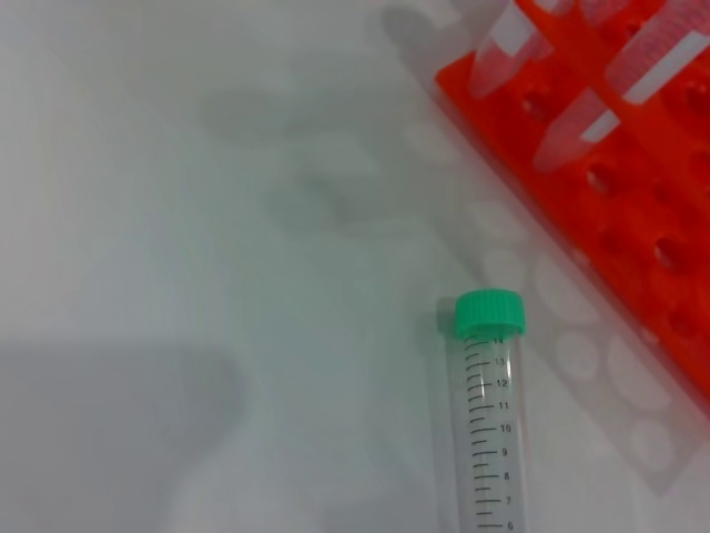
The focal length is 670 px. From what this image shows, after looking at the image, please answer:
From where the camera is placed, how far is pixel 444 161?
0.760ft

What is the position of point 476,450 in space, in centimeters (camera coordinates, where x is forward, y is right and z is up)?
(18.6, 3.5, -5.0)

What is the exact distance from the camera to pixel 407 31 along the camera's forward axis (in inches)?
9.79

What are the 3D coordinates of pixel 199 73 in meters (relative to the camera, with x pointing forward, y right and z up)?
(0.213, -0.046, 0.061)

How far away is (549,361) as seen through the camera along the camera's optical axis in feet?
0.706

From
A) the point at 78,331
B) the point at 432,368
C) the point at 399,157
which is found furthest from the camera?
the point at 399,157

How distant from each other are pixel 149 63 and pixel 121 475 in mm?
121

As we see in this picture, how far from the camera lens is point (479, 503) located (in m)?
0.182

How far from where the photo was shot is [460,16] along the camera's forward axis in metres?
0.260

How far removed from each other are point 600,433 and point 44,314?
16.4 centimetres

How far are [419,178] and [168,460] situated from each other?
0.118m

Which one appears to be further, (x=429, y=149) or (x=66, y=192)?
(x=429, y=149)

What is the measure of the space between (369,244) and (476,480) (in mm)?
75

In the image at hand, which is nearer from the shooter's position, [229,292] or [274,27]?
[229,292]

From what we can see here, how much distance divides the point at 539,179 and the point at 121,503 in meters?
0.163

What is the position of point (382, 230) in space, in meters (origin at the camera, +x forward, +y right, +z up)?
(0.213, 0.011, 0.012)

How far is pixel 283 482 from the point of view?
0.175 metres

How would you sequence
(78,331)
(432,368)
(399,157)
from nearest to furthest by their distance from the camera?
(78,331)
(432,368)
(399,157)

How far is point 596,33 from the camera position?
0.652ft

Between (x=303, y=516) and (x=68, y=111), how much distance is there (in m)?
0.129

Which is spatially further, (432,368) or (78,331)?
(432,368)

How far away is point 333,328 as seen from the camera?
195 millimetres

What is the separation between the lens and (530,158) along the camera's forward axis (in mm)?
233
